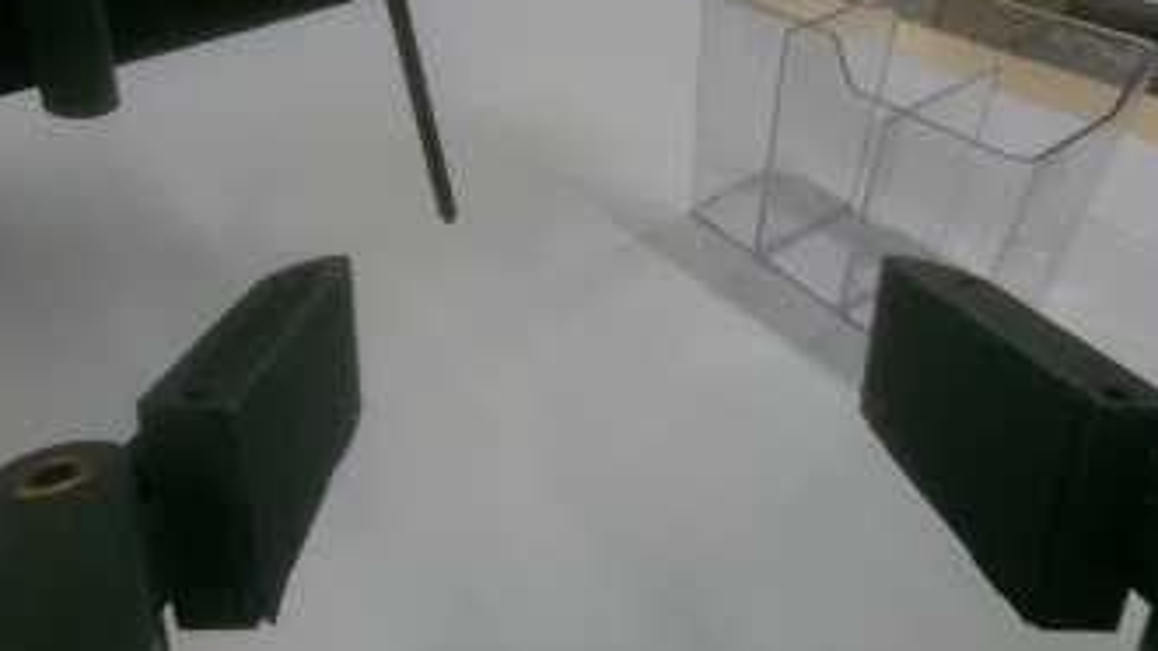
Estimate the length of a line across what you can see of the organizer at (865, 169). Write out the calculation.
Real size: about 12.9 cm
Edges: (702, 95), (1086, 206)
Size in pixels = sqrt((1086 - 702)^2 + (206 - 95)^2) = 400 px
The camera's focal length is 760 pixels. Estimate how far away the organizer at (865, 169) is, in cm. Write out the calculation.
Distance from the camera = focal length * real size / size in pixels = 760 * 12.9 / 400 = 24.5 cm
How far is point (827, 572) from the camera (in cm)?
20.4
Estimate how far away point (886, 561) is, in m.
0.205
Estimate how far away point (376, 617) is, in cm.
20.2
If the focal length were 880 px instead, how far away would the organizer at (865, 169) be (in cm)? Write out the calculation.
Distance from the camera = focal length * real size / size in pixels = 880 * 12.9 / 400 = 28.4 cm
